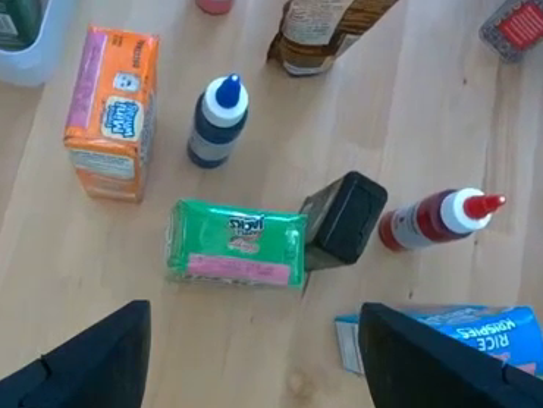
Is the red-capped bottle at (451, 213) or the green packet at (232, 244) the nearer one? the green packet
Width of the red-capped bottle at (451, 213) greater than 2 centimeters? Yes.
